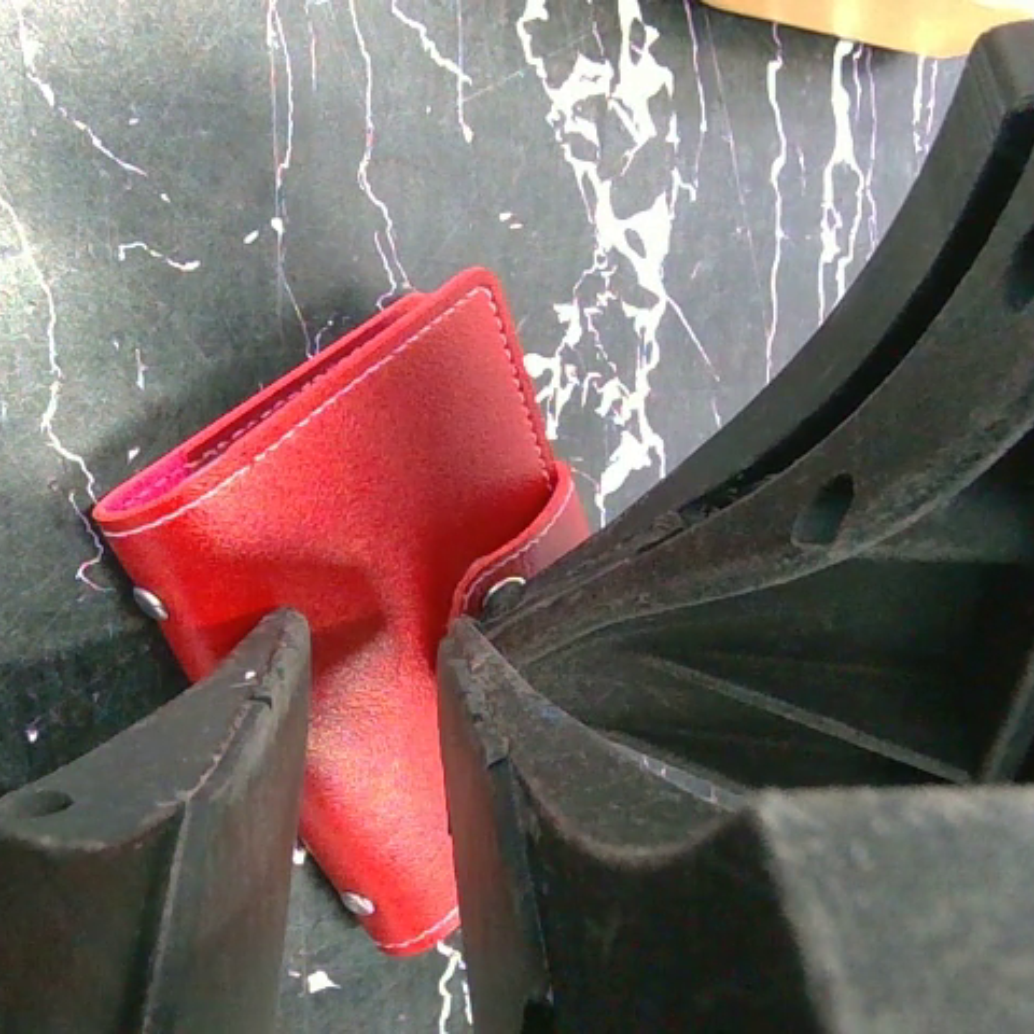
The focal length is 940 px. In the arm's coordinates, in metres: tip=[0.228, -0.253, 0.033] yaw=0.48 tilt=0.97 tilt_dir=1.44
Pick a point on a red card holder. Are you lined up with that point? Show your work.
Red card holder: pixel (369, 494)
Where the gripper would land if lowered vertically: (340, 628)
Gap right in the image: about 0.004 m
Gap up in the image: about 0.023 m
Image right, in the arm's axes = (cos(yaw), sin(yaw)) = (cos(0.48), sin(0.48)) = (0.887, 0.462)
Image up, in the arm's axes = (-sin(yaw), cos(yaw)) = (-0.462, 0.887)
Move = gap right * image right + gap up * image up = 0.004 * (0.887, 0.462) + 0.023 * (-0.462, 0.887) = (-0.007, 0.022) m
New position = tip + move = (0.228, -0.253) + (-0.007, 0.022) = (0.221, -0.231) m
Distance to move = sqrt((-0.007)^2 + 0.022^2) = 0.023 m
Lined up (within 0.02 m)? 0.023 >= 0.02, so no
